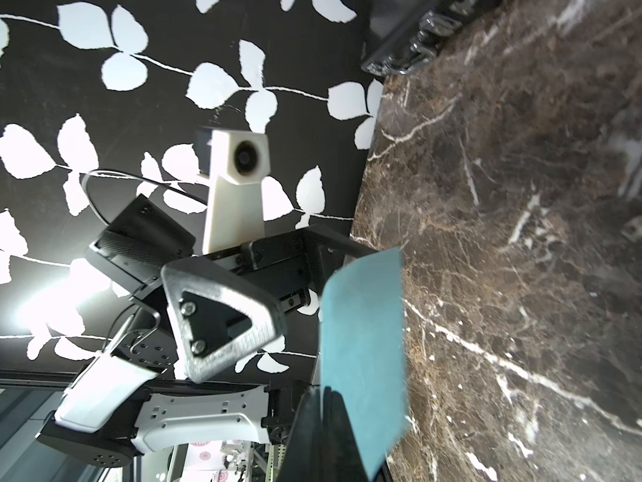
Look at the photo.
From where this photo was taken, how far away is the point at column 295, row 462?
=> It's roughly 62 millimetres from the lens.
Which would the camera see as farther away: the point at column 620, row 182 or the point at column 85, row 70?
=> The point at column 85, row 70, it's more distant.
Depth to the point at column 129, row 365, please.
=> Estimated at 262 millimetres.
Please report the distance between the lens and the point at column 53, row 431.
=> Somewhere near 311 millimetres.
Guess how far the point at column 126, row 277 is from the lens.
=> Maybe 200 millimetres.
